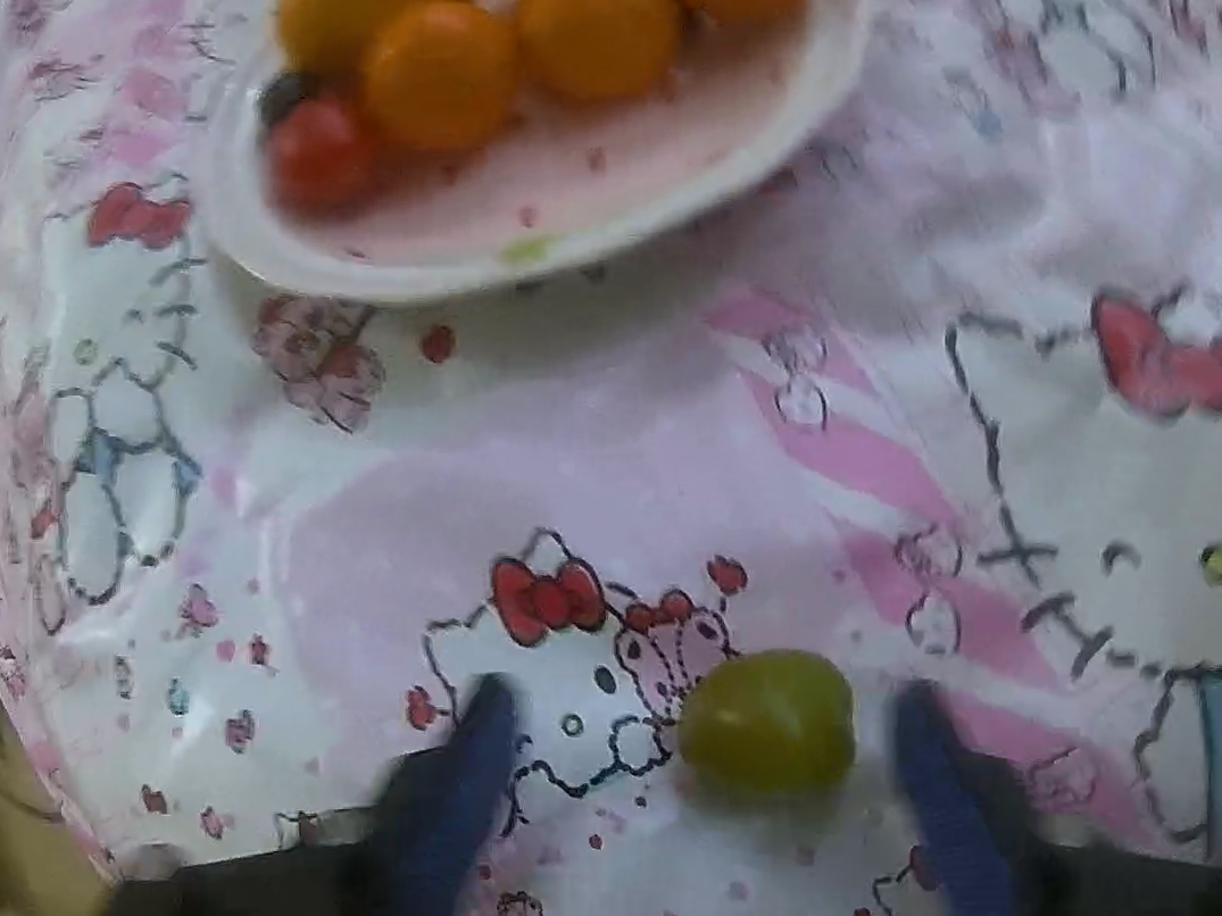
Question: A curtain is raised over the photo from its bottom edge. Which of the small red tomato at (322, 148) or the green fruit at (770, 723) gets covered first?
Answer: the green fruit

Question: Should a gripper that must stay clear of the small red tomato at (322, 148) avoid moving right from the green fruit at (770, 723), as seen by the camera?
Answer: no

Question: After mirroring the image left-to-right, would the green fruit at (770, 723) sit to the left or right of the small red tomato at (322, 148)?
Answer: left

